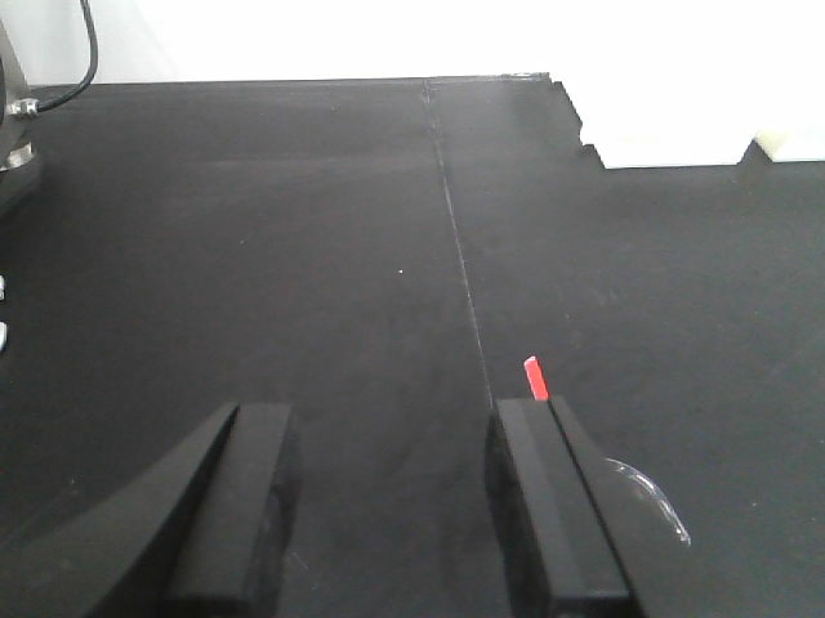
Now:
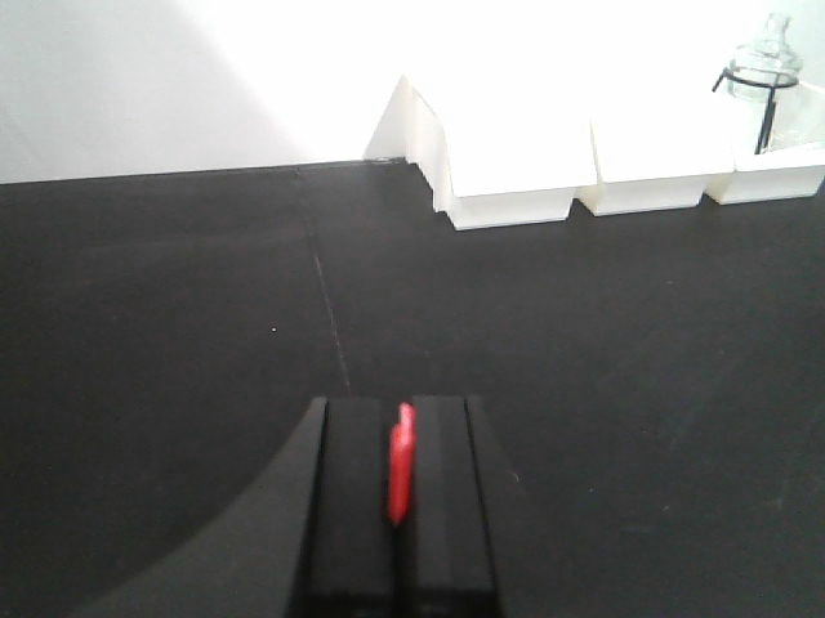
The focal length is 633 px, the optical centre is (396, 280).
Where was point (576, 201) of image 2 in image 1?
[753, 143]
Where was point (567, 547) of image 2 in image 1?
[723, 568]
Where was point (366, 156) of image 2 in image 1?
[504, 71]
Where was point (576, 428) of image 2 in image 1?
[740, 426]
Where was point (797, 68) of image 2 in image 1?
out of view
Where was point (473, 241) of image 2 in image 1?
[625, 184]
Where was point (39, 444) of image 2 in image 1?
[170, 375]
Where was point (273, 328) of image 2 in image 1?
[401, 271]
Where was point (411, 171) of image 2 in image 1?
[555, 92]
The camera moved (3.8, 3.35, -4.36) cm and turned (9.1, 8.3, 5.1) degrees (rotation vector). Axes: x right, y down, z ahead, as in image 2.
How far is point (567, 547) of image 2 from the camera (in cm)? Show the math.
In image 1: (723, 568)
Lens distortion: small
Without the rotation = (723, 568) rotated by (-9.1, -8.3, -5.1) degrees = (664, 647)
Disparity in y = 647 - 547 = 100 px
Pixels from centre = 647 - 280 = 367 px
Depth = (focal length * move down - pixels from centre * move ahead) / disparity = (633 * 3.35 - 367 * (-4.36)) / 100 = (2120.55 - (-1600.12)) / 100 = 3720.67 / 100 = 37.2 cm
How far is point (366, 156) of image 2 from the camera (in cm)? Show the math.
In image 1: (504, 71)
Lens distortion: small
Without the rotation = (504, 71) rotated by (-9.1, -8.3, -5.1) degrees = (395, 175)
Disparity in x = 395 - 366 = 29 px
Pixels from centre = 395 - 396 = -1 px
Depth = (focal length * move right - pixels from centre * move ahead) / disparity = (633 * 3.8 - (-1) * (-4.36)) / 29 = (2405.4 - 4.36) / 29 = 2401.04 / 29 = 82.8 cm
